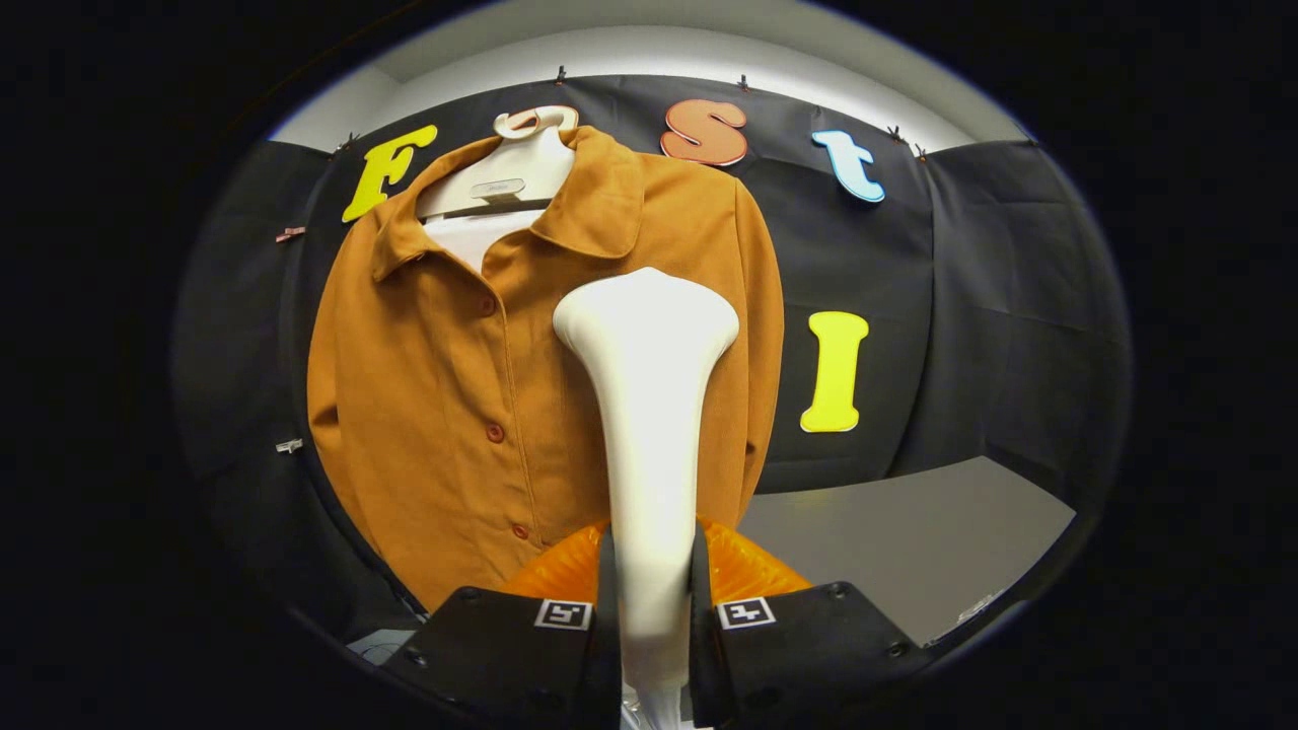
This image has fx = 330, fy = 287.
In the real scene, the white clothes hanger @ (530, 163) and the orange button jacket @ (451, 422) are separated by 236 mm, point to point.
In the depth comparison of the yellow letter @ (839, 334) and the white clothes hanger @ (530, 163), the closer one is the white clothes hanger.
